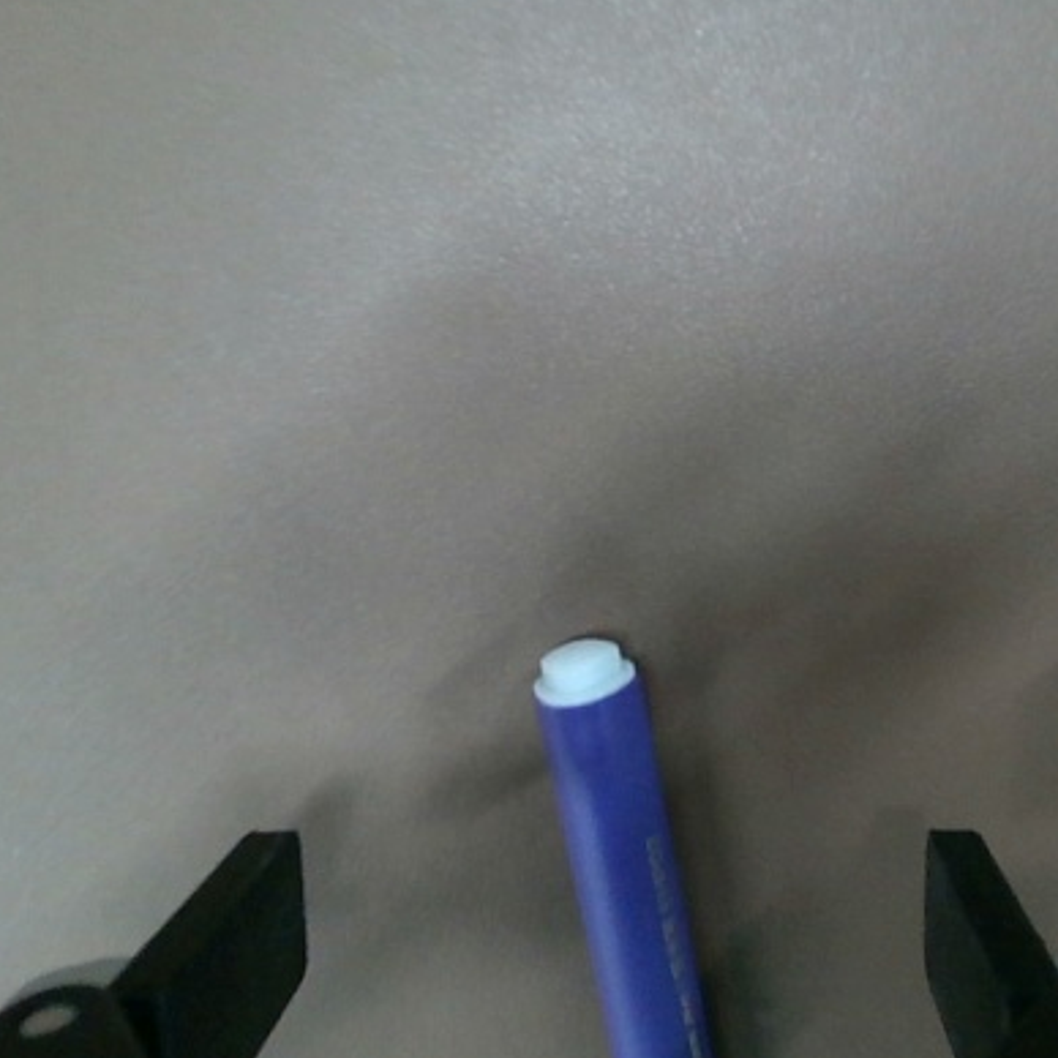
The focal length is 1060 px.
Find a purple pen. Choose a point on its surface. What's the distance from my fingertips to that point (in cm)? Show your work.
Where the fingertips would meet: at (615, 856), depth ≈ 16.4 cm
Purple pen: at (593, 704), depth ≈ 14.4 cm
Forward = object depth - fingertip depth = 14.4 - 16.4 = -2.0 cm
Right of the fingertips ≈ -0.2 cm
Down from the fingertips ≈ -2.8 cm
Total distance = sqrt(forward^2 + right^2 + down^2) = sqrt((-2.0)^2 + (-0.2)^2 + (-2.8)^2) = 3.4 cm
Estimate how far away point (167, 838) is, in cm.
15.7
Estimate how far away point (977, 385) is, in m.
0.15
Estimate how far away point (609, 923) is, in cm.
15.0
